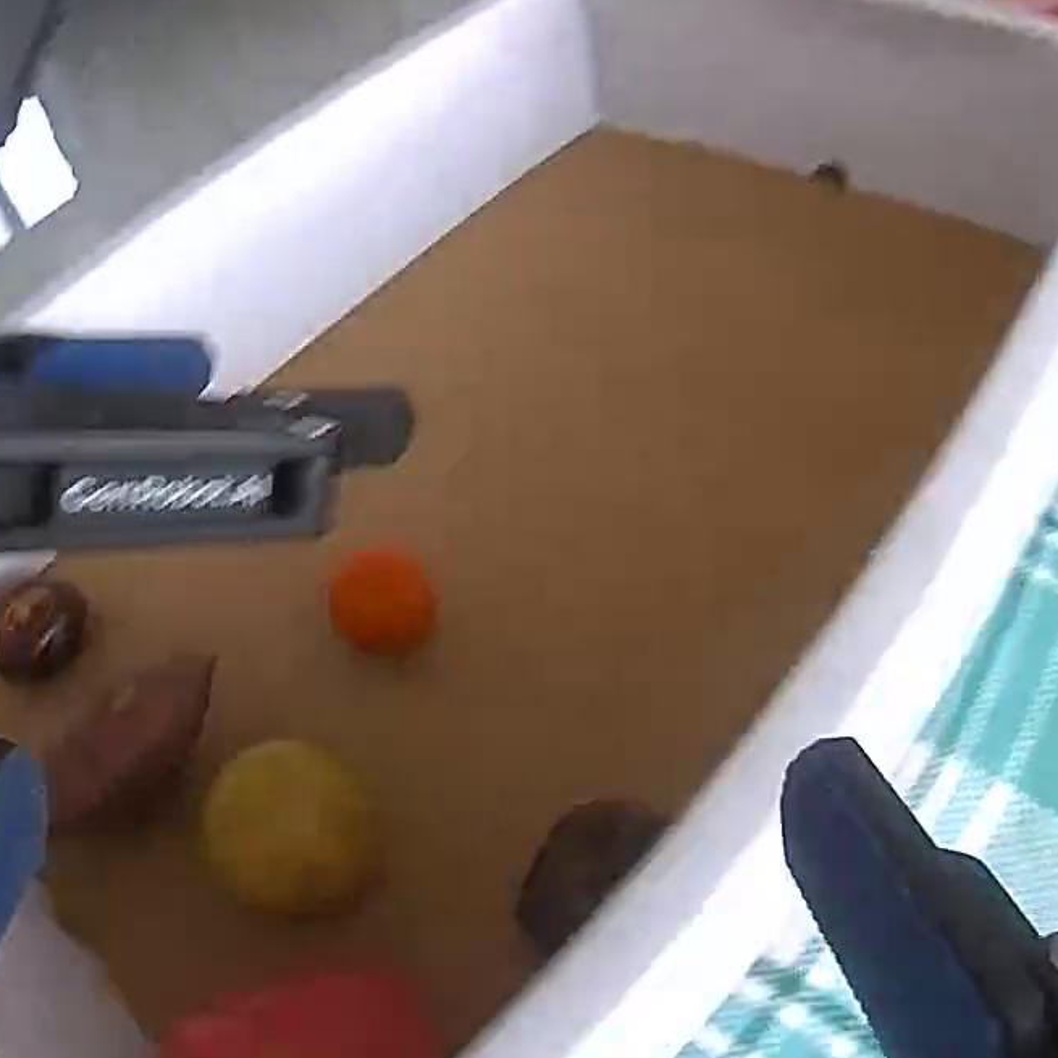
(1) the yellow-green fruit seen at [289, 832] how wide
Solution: The width across the yellow-green fruit seen at [289, 832] works out to 49 mm.
